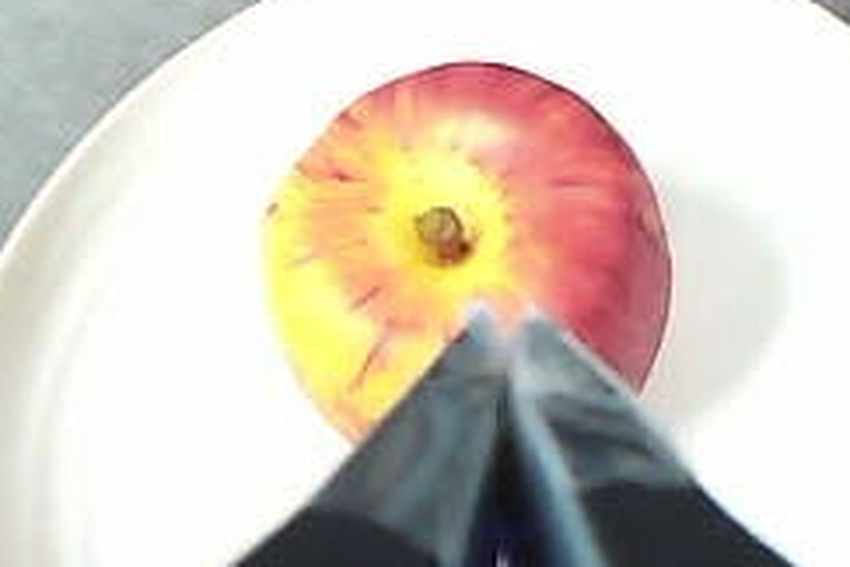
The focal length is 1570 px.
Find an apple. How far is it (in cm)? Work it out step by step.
Position in the image: (466, 183)
Opposite edges: (267, 276), (656, 204)
Size in the image = √((656 − 267)² + (276 − 204)²) = 396 px
Real size ≈ 6.6 cm
Distance from the camera = focal length × real size ÷ size in the image = 1570 × 6.6 ÷ 396 = 26.2 cm
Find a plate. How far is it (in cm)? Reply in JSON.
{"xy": [124, 432], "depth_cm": 31.4}
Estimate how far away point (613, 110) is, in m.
0.339
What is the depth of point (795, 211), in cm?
31.5
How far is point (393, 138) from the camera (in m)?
0.273
